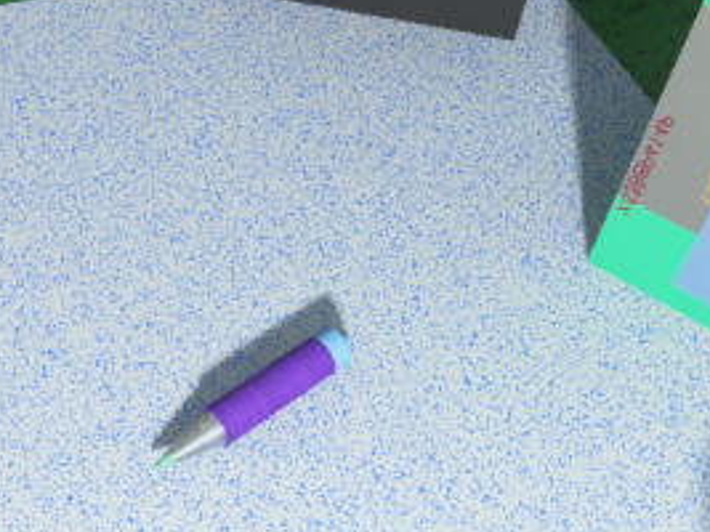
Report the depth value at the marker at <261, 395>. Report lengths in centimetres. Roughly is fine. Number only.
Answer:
46
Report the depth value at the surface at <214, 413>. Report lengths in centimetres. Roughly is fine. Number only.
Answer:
45
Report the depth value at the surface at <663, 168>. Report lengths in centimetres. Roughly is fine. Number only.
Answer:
49
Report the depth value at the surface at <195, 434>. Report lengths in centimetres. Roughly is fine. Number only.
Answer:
45
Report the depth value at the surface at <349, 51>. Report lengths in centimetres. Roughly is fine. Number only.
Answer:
62
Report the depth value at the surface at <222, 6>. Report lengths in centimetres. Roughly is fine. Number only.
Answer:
63
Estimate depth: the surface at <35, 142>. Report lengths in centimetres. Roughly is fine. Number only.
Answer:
55
